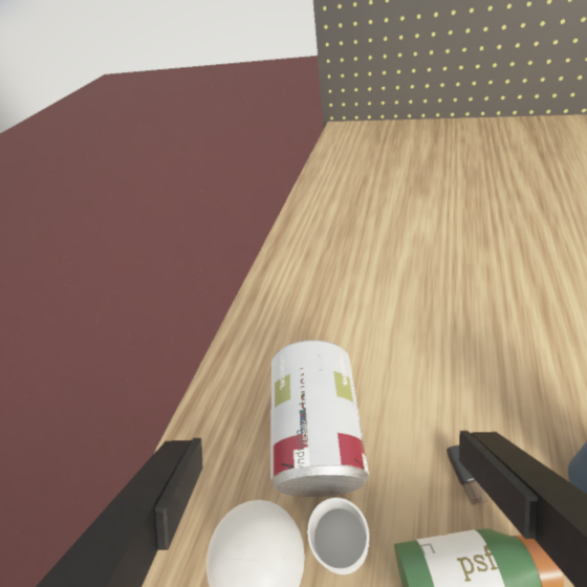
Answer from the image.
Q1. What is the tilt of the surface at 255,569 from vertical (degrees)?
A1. 69

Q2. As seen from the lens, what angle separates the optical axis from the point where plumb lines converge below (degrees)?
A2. 43

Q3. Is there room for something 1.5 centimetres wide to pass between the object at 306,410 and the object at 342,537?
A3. no

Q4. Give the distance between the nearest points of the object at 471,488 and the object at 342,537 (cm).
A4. 8.3

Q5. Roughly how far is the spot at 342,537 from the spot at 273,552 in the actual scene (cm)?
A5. 6.9

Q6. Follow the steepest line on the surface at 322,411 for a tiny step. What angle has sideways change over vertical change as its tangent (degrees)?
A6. 76

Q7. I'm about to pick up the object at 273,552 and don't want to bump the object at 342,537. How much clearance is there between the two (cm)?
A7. 0.5

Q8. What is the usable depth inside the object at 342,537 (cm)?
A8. 3.0

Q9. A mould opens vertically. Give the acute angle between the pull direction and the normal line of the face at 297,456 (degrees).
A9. 19

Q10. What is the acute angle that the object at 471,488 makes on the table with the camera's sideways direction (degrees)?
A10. 80

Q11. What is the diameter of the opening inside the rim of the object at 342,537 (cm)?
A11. 3.9

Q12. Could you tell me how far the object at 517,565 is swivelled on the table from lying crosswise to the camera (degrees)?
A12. 7

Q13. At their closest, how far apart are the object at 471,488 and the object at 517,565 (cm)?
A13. 1.8

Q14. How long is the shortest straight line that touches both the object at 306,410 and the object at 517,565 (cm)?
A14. 3.9

